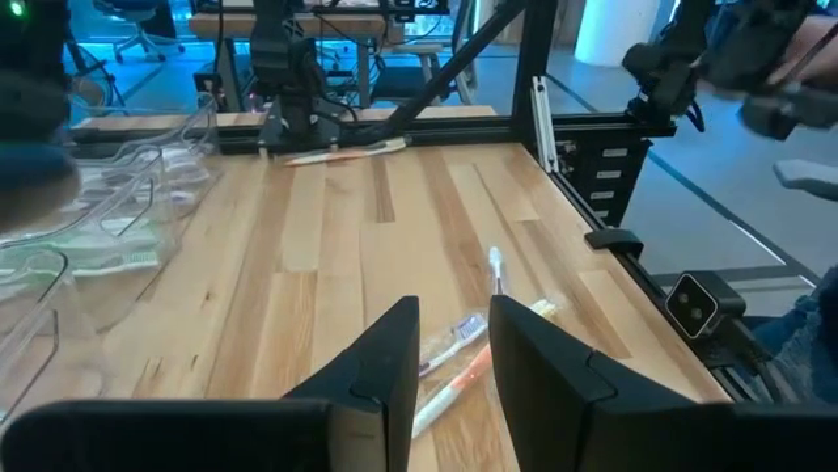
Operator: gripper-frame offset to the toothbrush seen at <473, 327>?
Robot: right by 34 mm / down by 142 mm / forward by 225 mm
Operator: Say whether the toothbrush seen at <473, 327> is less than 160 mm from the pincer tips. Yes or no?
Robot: no
